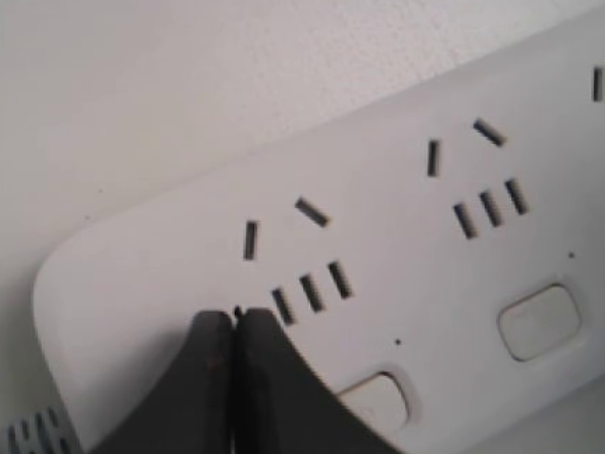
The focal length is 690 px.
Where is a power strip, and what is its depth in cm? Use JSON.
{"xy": [458, 245], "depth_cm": 14.1}
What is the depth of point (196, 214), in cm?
13.3
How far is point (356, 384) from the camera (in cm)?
13.4
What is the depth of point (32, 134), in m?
0.155
